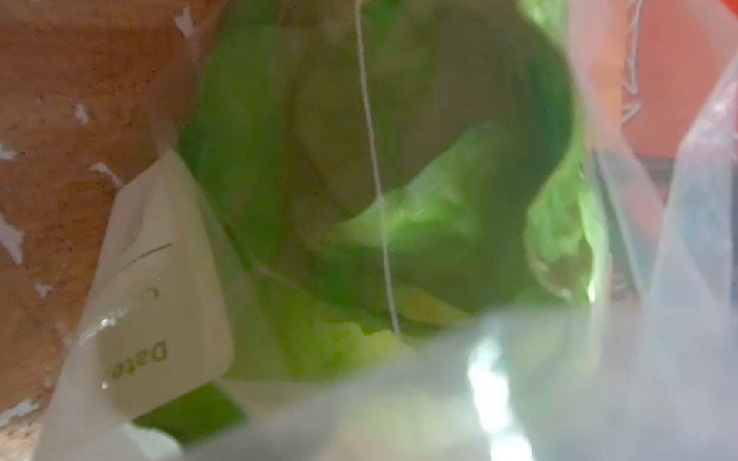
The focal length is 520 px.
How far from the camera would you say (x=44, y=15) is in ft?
0.365

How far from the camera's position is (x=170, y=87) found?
13.1 centimetres

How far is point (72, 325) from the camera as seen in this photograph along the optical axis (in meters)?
0.126

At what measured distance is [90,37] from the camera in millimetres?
119

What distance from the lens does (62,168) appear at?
118 mm

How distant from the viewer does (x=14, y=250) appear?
0.373ft

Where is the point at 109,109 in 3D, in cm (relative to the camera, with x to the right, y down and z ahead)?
(-5.9, -2.6, 12.4)

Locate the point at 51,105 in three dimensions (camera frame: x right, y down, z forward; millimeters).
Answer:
(-66, -25, 115)

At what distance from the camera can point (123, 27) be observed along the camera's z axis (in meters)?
0.123

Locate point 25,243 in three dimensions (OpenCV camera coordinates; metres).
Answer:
(-0.071, 0.002, 0.115)

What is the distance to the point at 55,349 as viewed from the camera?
0.123 meters

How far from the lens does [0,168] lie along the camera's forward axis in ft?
0.360

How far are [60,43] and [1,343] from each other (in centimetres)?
6.0
